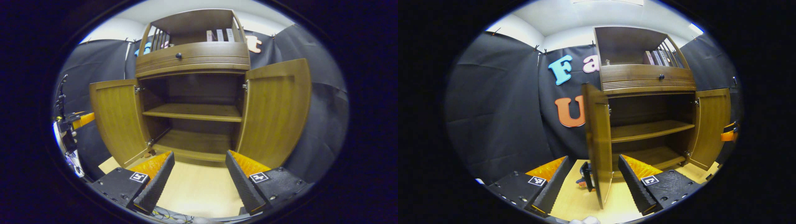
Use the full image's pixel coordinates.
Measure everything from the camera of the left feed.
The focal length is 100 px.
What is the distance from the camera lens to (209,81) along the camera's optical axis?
0.699m

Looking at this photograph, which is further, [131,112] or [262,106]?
[131,112]

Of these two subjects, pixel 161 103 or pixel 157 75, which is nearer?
pixel 157 75

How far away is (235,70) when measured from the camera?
32.9 centimetres

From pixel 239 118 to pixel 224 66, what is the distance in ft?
0.818

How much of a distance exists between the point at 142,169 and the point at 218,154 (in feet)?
1.811

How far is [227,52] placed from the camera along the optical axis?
30.9 centimetres

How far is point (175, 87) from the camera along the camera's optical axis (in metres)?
0.761

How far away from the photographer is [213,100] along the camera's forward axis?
0.734 meters

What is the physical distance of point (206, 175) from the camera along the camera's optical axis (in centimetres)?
48.7

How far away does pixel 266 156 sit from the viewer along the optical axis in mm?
181

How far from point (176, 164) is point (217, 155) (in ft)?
0.936

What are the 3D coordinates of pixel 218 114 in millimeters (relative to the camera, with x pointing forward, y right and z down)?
(462, 92, 1)

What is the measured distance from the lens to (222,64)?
327 mm

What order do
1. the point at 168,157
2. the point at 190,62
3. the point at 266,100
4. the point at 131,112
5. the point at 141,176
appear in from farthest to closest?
the point at 131,112 → the point at 190,62 → the point at 266,100 → the point at 168,157 → the point at 141,176

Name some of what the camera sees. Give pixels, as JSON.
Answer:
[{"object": "shoe cabinet", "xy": [192, 103]}, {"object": "light wooden desk", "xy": [195, 193]}]

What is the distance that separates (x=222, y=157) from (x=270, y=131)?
0.420m

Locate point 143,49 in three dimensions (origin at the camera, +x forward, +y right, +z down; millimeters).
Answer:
(388, -329, -429)
